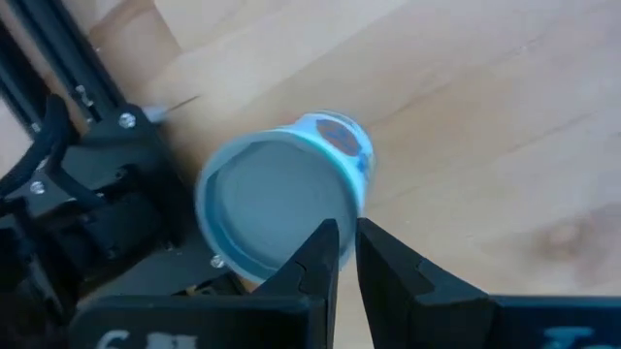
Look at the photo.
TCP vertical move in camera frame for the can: Up.
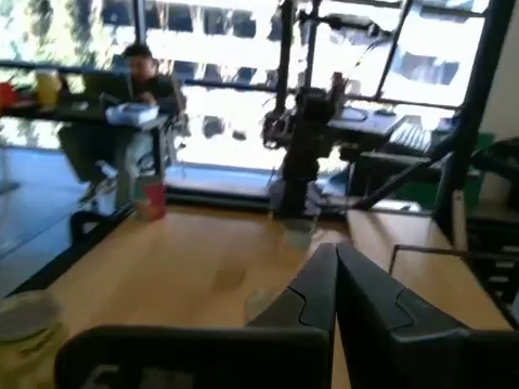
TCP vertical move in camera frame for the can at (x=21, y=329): Down.
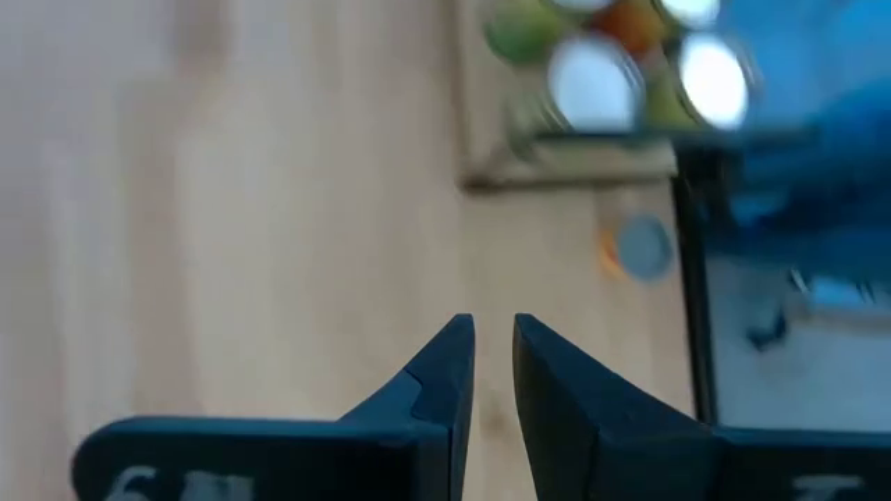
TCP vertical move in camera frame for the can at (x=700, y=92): Up.
